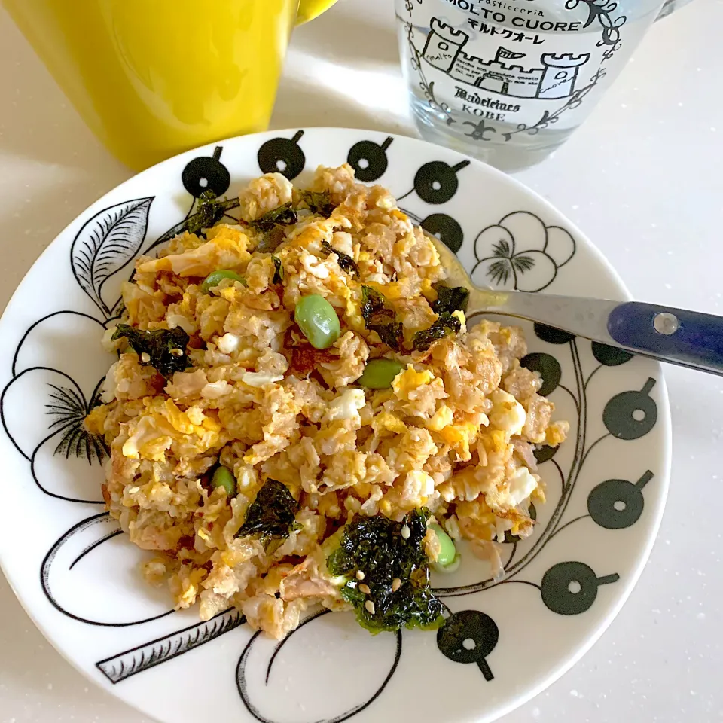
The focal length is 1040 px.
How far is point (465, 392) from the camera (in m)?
0.310
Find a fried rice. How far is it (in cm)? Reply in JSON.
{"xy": [308, 401], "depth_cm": 30.7}
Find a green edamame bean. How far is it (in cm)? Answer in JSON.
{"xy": [318, 321], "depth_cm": 30.4}
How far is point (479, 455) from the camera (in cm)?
31.3
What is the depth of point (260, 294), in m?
0.309
